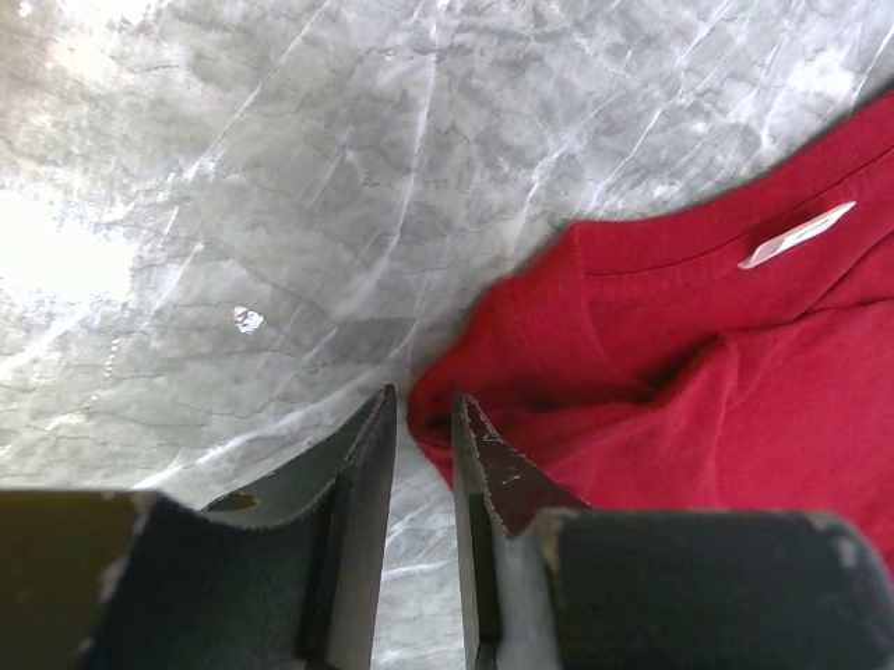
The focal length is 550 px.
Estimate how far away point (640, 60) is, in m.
0.14
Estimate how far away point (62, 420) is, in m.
0.13
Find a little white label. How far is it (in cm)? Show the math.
Location: (796, 233)
Edges: (737, 266), (854, 206)
Size in pixels = sqrt((854 - 737)^2 + (266 - 206)^2) = 131 px
Real size ≈ 4.0 cm
Depth = focal length * real size / size in pixels = 550 * 4.0 / 131 = 16.8 cm
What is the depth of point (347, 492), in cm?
9.0
